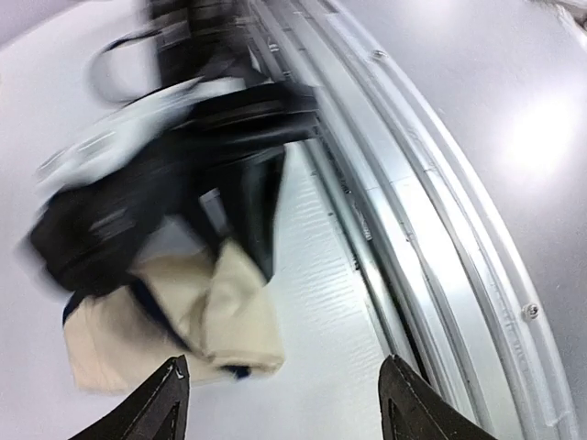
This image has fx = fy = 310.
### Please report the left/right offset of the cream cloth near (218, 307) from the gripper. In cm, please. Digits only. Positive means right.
-3

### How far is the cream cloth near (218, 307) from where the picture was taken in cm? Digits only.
15

